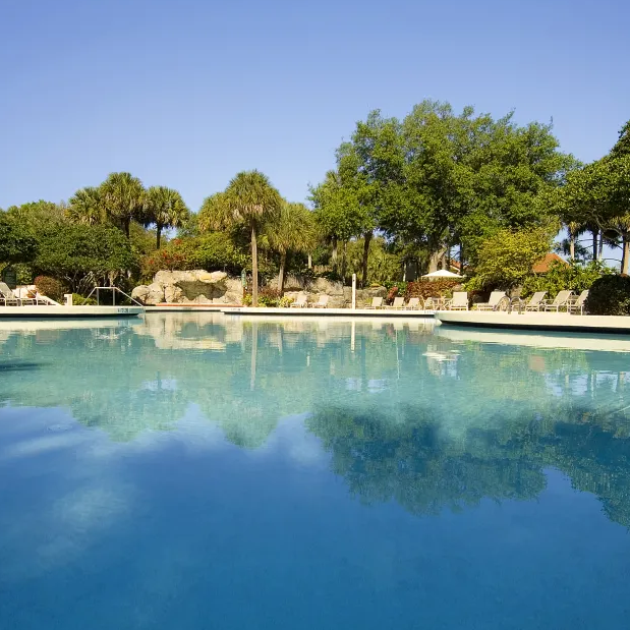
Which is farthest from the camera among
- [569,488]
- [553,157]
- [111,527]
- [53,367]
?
[553,157]

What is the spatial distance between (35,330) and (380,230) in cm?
2407

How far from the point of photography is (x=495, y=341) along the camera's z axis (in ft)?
47.6

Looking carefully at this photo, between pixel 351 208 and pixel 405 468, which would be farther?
pixel 351 208

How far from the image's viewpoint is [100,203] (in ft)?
125

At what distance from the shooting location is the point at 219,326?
19414mm

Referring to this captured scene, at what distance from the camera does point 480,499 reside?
3.56 meters

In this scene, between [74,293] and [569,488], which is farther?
[74,293]

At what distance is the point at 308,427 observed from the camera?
5.34 metres

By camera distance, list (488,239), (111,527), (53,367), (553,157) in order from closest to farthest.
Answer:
(111,527), (53,367), (488,239), (553,157)

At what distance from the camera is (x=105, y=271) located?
31.4 m

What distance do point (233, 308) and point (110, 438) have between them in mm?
22540

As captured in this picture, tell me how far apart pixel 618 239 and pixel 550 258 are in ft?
18.0

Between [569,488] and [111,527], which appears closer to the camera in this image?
[111,527]

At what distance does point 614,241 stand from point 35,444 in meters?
34.9

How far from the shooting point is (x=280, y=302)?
30662 millimetres

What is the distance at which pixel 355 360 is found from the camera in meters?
10.5

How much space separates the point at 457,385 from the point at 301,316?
60.3 feet

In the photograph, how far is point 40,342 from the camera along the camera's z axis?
12811 mm

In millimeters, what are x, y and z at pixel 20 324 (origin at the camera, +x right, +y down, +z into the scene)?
(-10124, 314, 18477)

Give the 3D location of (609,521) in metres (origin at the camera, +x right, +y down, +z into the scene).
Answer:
(1.74, 1.22, 3.25)

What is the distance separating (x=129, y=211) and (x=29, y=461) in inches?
1465

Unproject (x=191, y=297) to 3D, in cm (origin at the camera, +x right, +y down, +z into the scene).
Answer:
(-828, -114, 3660)
